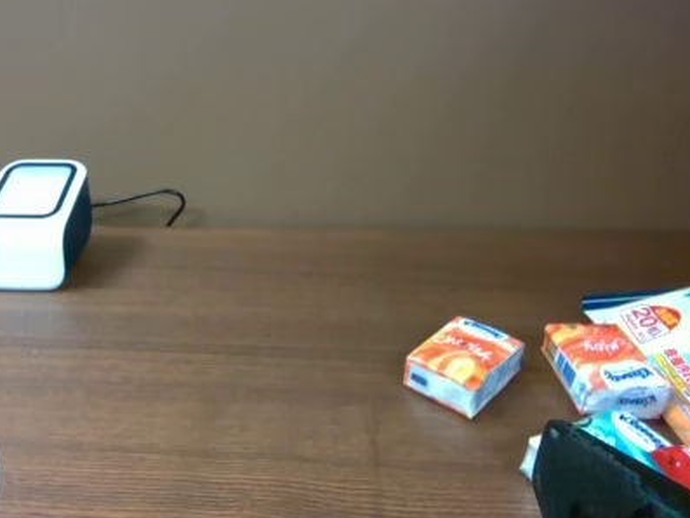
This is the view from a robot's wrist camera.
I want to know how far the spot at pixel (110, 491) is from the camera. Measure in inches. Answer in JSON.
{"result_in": 11.9}
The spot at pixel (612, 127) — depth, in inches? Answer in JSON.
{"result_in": 24.7}
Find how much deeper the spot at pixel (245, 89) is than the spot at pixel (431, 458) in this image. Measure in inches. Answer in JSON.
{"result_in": 8.7}
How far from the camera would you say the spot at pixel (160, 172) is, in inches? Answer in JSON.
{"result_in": 23.6}
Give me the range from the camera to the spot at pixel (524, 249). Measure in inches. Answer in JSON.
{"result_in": 24.3}
